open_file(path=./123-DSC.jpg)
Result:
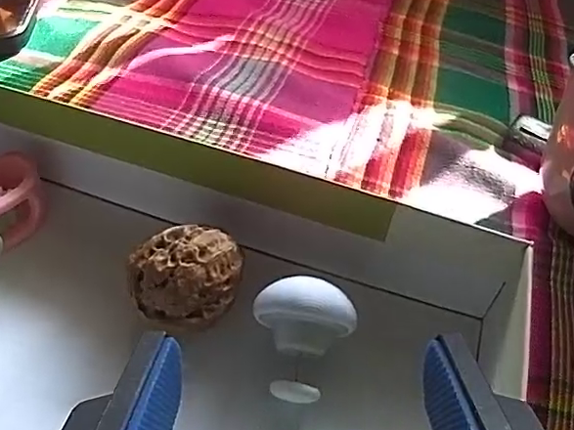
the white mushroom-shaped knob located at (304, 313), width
Approx. 20mm
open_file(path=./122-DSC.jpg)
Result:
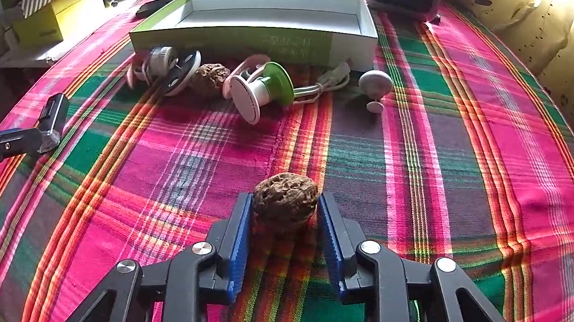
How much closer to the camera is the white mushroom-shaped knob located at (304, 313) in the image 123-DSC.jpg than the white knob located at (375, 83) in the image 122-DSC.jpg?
30mm
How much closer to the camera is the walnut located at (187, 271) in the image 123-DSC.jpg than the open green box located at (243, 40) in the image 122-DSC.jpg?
67mm
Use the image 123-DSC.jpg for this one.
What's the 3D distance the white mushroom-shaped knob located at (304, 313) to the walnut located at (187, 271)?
Approx. 29mm
